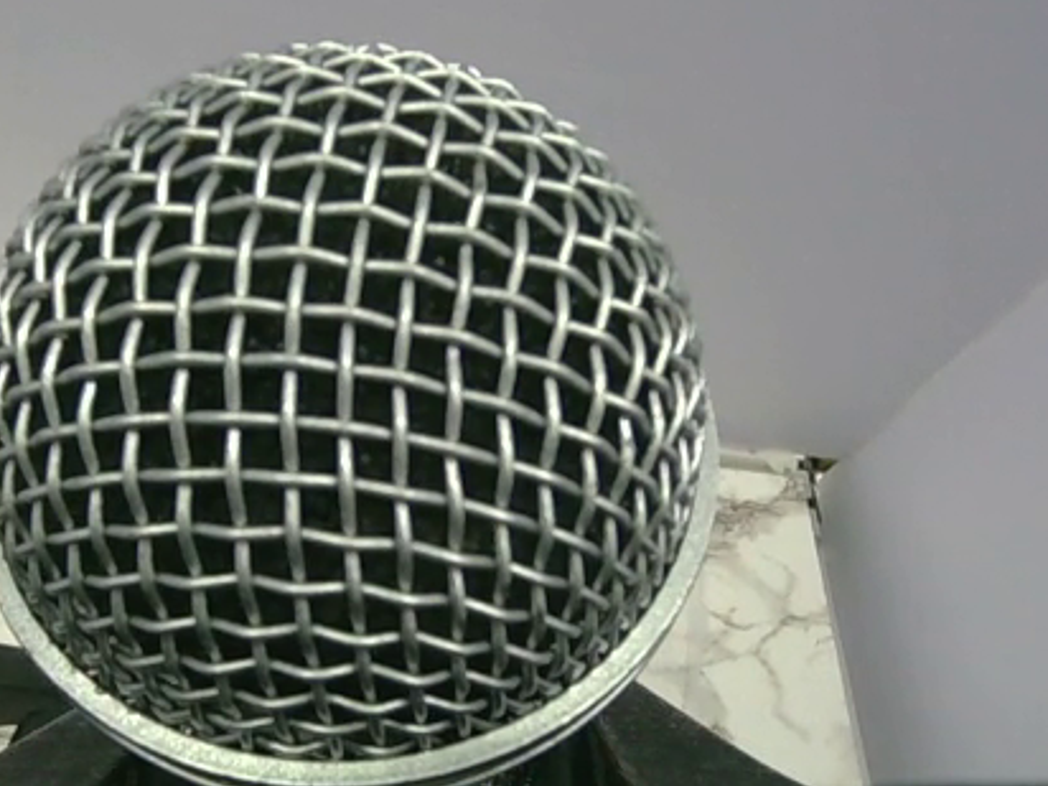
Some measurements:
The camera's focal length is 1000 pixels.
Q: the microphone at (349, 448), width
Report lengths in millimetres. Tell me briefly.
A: 59 mm
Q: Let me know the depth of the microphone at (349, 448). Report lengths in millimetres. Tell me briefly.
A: That's 65 mm.
